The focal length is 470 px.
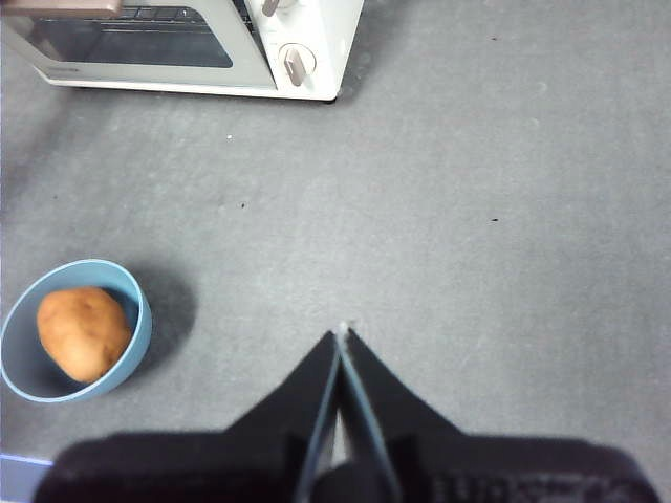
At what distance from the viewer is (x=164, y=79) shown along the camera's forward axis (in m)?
0.52

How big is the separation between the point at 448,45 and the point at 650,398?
1.362ft

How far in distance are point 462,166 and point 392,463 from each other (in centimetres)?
43.1

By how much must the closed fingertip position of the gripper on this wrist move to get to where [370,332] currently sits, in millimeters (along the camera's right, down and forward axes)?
(23, 45, 270)

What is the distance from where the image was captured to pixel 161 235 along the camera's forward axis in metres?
0.48

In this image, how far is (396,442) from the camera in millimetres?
69

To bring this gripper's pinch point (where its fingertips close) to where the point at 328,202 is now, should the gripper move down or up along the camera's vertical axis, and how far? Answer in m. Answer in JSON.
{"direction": "up", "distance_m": 0.073}

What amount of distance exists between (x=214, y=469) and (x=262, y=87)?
1.636 feet

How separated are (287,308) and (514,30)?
0.41m

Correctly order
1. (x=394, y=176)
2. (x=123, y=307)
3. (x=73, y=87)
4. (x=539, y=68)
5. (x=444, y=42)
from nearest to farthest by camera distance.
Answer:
1. (x=123, y=307)
2. (x=394, y=176)
3. (x=539, y=68)
4. (x=444, y=42)
5. (x=73, y=87)

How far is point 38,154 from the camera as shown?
1.796 feet

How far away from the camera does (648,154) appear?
45.0 centimetres

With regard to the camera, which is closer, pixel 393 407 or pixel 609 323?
pixel 393 407

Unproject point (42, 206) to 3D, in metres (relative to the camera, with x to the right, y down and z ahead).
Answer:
(-0.324, -0.046, 0.512)

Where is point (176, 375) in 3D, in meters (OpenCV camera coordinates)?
(-0.144, 0.108, 0.408)

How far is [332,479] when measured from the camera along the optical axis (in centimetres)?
15.9

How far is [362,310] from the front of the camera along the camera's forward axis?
41.4cm

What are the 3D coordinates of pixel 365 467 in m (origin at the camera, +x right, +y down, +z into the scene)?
(0.004, 0.041, 0.090)

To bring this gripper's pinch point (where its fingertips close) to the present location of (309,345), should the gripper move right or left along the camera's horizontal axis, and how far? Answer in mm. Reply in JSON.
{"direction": "left", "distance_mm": 29}

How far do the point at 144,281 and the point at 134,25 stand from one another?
0.26m

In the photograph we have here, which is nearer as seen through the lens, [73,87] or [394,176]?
[394,176]

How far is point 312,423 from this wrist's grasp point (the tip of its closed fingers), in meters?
0.05

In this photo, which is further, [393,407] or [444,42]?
[444,42]

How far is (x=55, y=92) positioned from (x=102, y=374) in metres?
0.41

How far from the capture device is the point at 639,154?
45.1 centimetres

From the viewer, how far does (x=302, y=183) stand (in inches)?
19.10

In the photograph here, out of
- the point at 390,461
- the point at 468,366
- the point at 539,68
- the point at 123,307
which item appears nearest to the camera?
the point at 390,461
